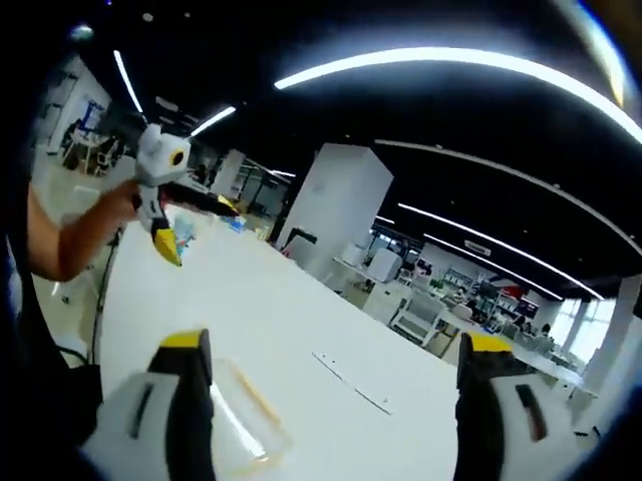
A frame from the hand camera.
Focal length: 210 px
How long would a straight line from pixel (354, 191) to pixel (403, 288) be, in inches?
65.8 inches

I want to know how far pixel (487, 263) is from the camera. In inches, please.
204.9 inches

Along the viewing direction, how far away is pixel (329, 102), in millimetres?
2565 millimetres

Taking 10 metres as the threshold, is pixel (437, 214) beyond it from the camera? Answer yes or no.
no

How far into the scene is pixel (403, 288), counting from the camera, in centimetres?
247.0 centimetres

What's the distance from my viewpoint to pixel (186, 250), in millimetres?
819 millimetres

